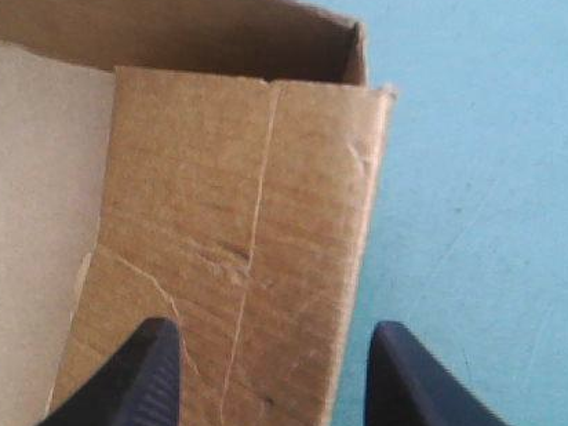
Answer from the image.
<question>how far away is the spot at pixel <559, 410> from the camera in this shot
Report lengths in inches. No need to be exact. Just the number.</question>
<answer>10</answer>
<question>I need to know which of the spot at pixel <490, 419> and the spot at pixel <549, 75> is farther from the camera.</question>
<answer>spot at pixel <549, 75></answer>
<question>Checking: how far is the spot at pixel <25, 407> from my camera right now? Report lengths in inches. No need to be exact. Just the number.</question>
<answer>10</answer>
<question>Less than 3 in between the lens and the spot at pixel <88, 43>?</question>
<answer>no</answer>
<question>What's the camera's distance to the spot at pixel <44, 334>? Report lengths in inches. No need to be exact. Just the number.</question>
<answer>10</answer>
